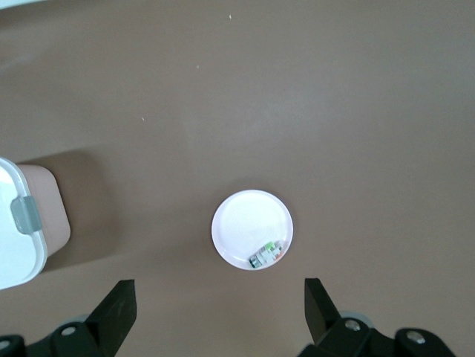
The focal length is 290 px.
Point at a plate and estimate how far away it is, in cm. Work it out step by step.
Pixel: (251, 219)
Edge pixels: (211, 229), (292, 229)
Apparent size = 292 - 211 = 81 px
Real size ≈ 18.4 cm
Depth = focal length × real size / apparent size = 290 × 18.4 / 81 = 65.9 cm
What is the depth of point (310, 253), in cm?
67.3
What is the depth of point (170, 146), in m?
0.646
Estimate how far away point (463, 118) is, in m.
0.645
